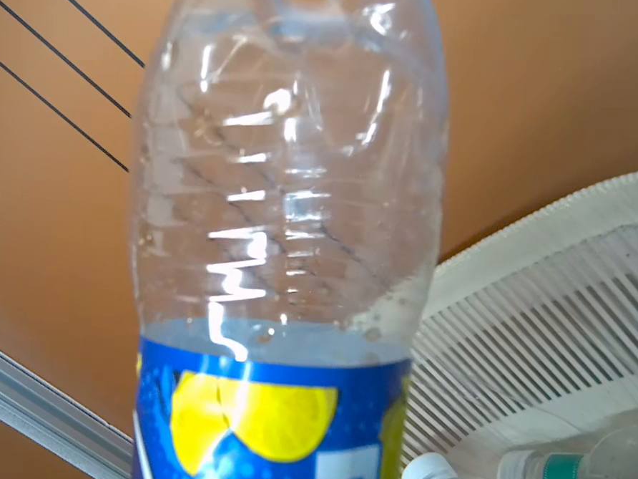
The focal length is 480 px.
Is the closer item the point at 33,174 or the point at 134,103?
the point at 134,103

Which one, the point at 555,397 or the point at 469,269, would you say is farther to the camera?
the point at 555,397

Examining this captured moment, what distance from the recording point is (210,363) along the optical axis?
7.3 centimetres

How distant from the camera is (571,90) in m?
0.27

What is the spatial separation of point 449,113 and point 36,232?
13.36 inches

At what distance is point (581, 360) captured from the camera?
272 millimetres

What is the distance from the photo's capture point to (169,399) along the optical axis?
7.5cm

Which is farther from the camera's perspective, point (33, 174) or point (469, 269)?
point (33, 174)

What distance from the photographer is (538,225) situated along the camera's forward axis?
238mm

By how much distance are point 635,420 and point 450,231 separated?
5.38 inches

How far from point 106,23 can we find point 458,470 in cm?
34.2

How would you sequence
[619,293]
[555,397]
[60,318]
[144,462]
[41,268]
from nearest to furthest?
[144,462] < [619,293] < [555,397] < [41,268] < [60,318]

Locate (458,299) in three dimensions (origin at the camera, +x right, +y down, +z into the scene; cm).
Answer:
(7.3, 3.1, 27.2)

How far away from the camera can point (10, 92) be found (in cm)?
31.6

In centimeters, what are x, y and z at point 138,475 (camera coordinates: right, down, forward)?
(-3.1, 3.7, 7.8)

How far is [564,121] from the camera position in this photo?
0.28m

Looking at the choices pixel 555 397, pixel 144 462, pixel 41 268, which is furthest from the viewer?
pixel 41 268

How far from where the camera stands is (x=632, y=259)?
22.6 cm

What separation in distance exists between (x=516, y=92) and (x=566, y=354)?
13.3 cm

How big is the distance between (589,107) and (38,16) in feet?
1.06

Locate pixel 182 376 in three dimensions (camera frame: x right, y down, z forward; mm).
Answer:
(-22, 21, 75)

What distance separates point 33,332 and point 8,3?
31.7 cm

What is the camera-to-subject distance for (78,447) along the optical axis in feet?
1.76
